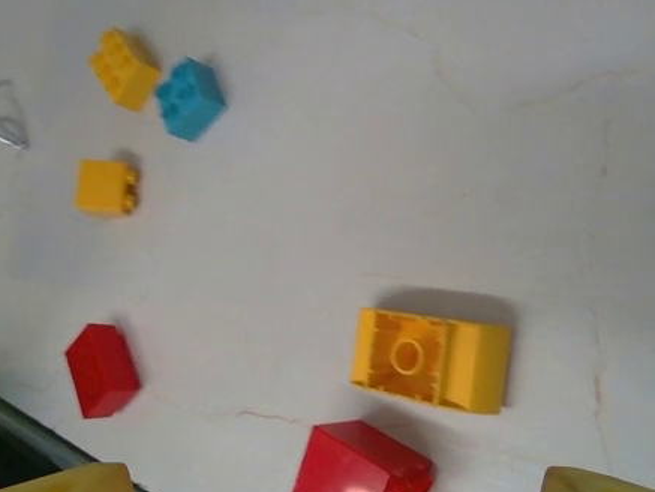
### Which way, right or left, should the view swing so the shot moves off the yellow lego near column 439, row 362 and onto the small blue brick near column 189, row 96? Format: JSON
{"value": "left"}

### Which direction, right or left, would a camera pan that heads toward the small blue brick near column 189, row 96? Format: JSON
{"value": "left"}

### Should I advise someone starting from the yellow brick near column 107, row 192 to search to the left in the image for the yellow lego near column 439, row 362? Format: JSON
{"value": "no"}

### If this image loads line by line from the bottom up, which of the yellow lego near column 439, row 362 or the yellow brick near column 107, row 192 appears on screen first? Format: JSON
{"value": "the yellow lego"}

### If the yellow lego near column 439, row 362 and the yellow brick near column 107, row 192 were towed in a line straight toward the camera, would the yellow lego near column 439, row 362 be in front? Format: JSON
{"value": "yes"}

